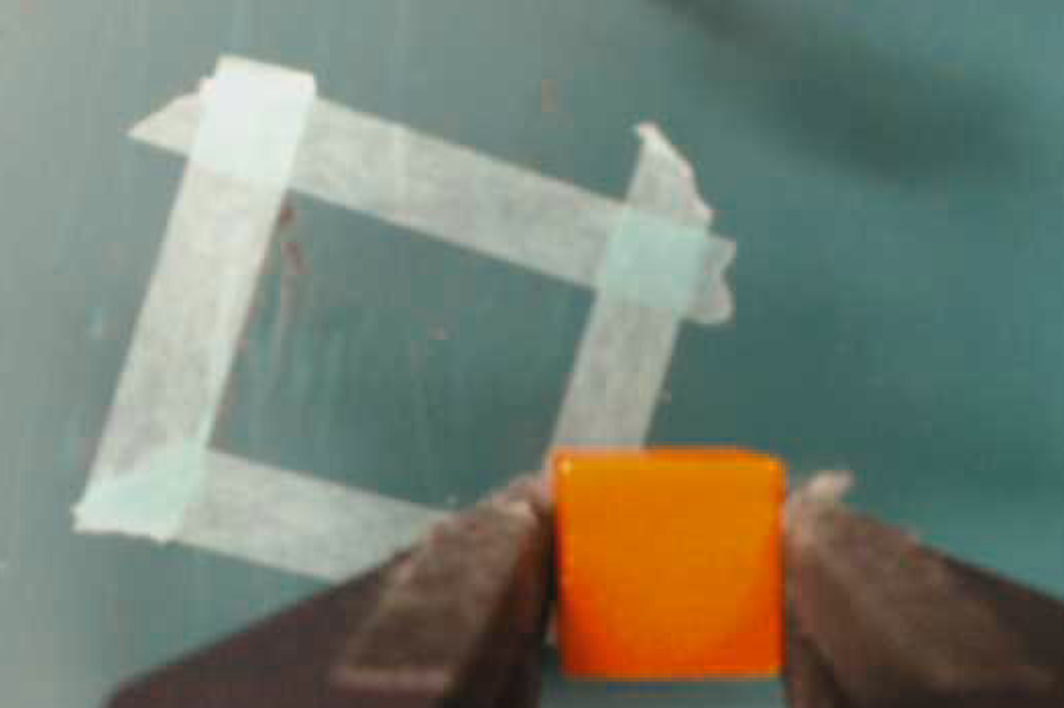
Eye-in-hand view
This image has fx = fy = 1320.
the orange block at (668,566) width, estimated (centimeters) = 2.5
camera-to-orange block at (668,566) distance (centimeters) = 14.6
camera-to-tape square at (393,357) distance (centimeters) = 16.3
